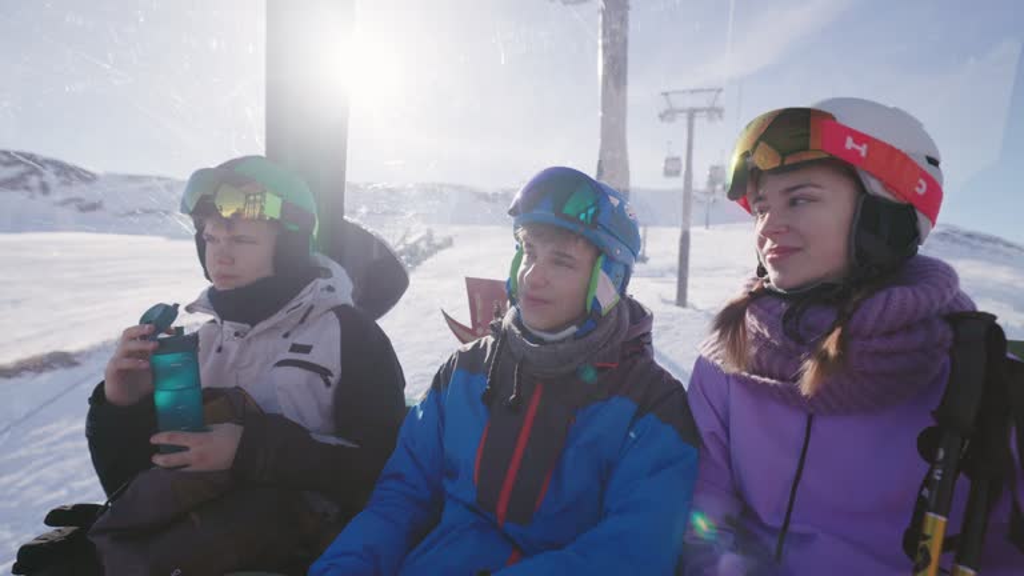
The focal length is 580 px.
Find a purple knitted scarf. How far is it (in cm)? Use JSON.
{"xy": [872, 343], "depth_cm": 73.1}
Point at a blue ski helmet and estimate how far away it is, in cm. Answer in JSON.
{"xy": [584, 222], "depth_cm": 93.4}
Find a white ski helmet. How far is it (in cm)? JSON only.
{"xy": [900, 140], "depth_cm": 82.9}
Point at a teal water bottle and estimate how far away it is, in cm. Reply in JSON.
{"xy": [175, 375], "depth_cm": 82.8}
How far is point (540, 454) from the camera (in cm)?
88.6
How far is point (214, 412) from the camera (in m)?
0.90
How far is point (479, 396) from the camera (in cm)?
98.6
